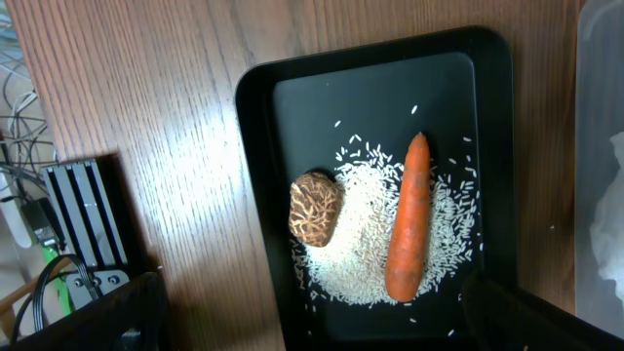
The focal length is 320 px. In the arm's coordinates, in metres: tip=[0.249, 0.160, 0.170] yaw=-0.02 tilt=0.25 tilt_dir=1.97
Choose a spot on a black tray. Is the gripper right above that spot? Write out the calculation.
Black tray: at (443, 72)
Where the gripper would land: (335, 170)
Offset right in the image ~ 0.079 m
Offset up in the image ~ 0.079 m
Image right, in the arm's axes = (cos(yaw), sin(yaw)) = (cos(-0.02), sin(-0.02)) = (1.000, -0.020)
Image up, in the arm's axes = (-sin(yaw), cos(yaw)) = (0.020, 1.000)
Move = offset right * image right + offset up * image up = 0.079 * (1.000, -0.020) + 0.079 * (0.020, 1.000) = (0.081, 0.077) m
Target = tip + move = (0.249, 0.160) + (0.081, 0.077) = (0.330, 0.237) m
Distance to move = sqrt(0.081**2 + 0.077**2) = 0.112 m
Lined up (within 0.02 m)? 0.112 >= 0.02, so no
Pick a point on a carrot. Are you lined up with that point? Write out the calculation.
Carrot: at (408, 243)
Where the gripper would land: (335, 170)
Offset right in the image ~ 0.059 m
Offset up in the image ~ -0.052 m
Image right, in the arm's axes = (cos(yaw), sin(yaw)) = (cos(-0.02), sin(-0.02)) = (1.000, -0.020)
Image up, in the arm's axes = (-sin(yaw), cos(yaw)) = (0.020, 1.000)
Move = offset right * image right + offset up * image up = 0.059 * (1.000, -0.020) + (-0.052) * (0.020, 1.000) = (0.058, -0.053) m
Target = tip + move = (0.249, 0.160) + (0.058, -0.053) = (0.307, 0.107) m
Distance to move = sqrt(0.058**2 + (-0.053)**2) = 0.079 m
Lined up (within 0.02 m)? 0.079 >= 0.02, so no
